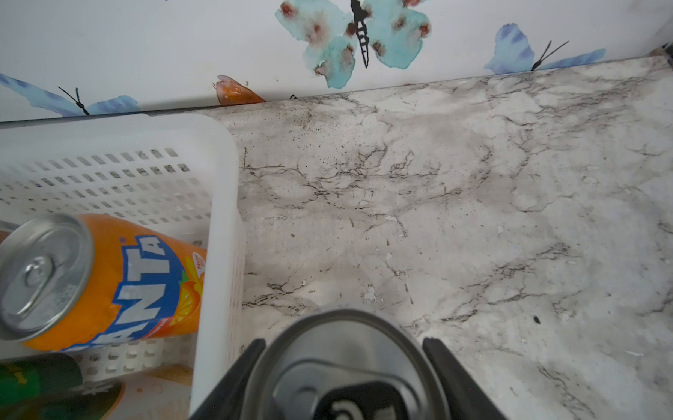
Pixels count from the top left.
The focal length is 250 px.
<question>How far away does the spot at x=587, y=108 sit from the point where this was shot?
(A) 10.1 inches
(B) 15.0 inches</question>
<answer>A</answer>
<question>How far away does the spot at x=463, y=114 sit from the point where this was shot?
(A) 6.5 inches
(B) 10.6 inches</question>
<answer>B</answer>
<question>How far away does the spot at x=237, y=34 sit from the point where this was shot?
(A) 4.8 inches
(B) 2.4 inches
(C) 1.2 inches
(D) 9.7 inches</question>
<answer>D</answer>
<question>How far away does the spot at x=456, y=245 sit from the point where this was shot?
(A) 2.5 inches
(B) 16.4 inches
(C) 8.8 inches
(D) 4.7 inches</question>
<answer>C</answer>
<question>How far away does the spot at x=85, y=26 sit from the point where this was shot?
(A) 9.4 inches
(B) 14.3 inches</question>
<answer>A</answer>
